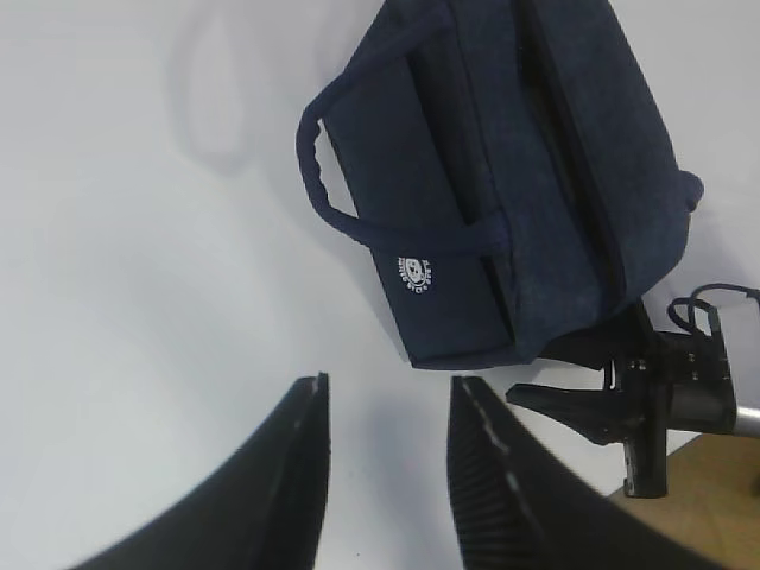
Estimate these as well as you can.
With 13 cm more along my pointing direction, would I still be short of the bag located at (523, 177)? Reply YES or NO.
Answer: YES
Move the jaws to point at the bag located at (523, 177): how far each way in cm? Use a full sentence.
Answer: To line the gripper up with the bag located at (523, 177), it should move 7 cm right and 1 cm up.
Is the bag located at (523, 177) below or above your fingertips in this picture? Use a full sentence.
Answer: In the picture, the bag located at (523, 177) is above the fingertips.
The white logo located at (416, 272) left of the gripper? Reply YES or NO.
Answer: NO
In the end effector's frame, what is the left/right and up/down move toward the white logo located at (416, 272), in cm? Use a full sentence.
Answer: The sideways and vertical offset from the gripper's axis to the white logo located at (416, 272) is 2 cm right and 5 cm down.
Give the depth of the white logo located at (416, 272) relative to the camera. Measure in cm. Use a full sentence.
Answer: The range from the camera to the white logo located at (416, 272) is 35 cm.
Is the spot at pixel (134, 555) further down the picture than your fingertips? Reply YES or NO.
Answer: YES.
